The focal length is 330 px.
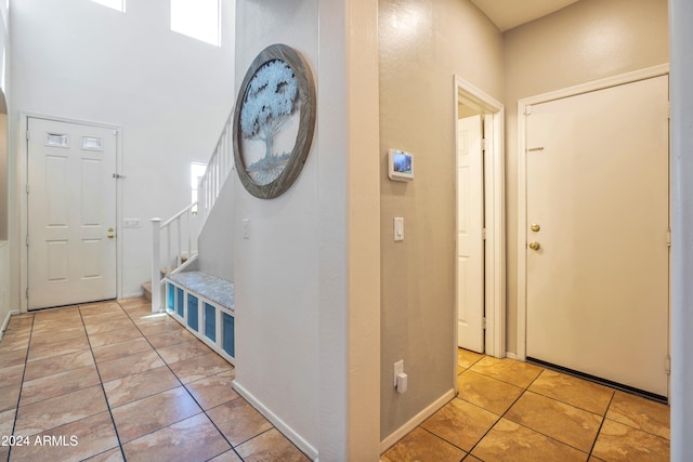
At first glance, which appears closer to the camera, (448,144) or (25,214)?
(448,144)

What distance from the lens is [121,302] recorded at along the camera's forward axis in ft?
13.9

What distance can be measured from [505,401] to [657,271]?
124 cm

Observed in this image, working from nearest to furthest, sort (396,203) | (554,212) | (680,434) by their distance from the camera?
(680,434) < (396,203) < (554,212)

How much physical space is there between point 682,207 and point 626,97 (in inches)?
80.0

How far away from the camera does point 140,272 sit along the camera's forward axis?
4.52 metres

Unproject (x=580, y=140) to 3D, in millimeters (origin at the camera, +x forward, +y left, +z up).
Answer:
(2285, -1626, 631)

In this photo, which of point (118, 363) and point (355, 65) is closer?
point (355, 65)

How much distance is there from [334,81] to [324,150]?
286 mm

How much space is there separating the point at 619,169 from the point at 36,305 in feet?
19.0

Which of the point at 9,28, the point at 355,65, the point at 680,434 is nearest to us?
the point at 680,434

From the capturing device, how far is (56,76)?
3891 mm

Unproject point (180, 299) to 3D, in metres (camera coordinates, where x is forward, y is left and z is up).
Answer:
(3.52, 1.77, -0.73)

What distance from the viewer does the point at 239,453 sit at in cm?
158

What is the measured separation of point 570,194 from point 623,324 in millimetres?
917

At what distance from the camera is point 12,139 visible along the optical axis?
3602 millimetres

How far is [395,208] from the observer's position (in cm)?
166

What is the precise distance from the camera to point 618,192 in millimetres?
2150

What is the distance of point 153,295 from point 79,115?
7.93 feet

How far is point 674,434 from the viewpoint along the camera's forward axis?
25.5 inches

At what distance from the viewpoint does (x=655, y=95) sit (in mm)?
2023

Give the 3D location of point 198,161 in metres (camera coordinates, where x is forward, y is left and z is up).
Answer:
(4.94, 2.22, 1.04)

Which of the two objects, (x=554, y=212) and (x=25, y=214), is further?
(x=25, y=214)
